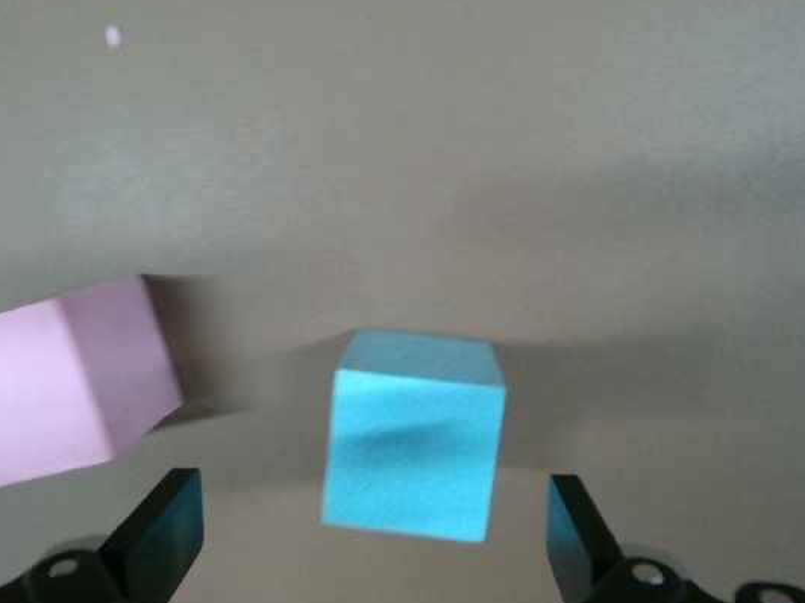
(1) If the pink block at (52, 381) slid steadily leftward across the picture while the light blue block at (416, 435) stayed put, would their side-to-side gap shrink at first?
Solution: No.
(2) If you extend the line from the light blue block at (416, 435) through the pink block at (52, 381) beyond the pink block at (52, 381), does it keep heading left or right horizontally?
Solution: Left.
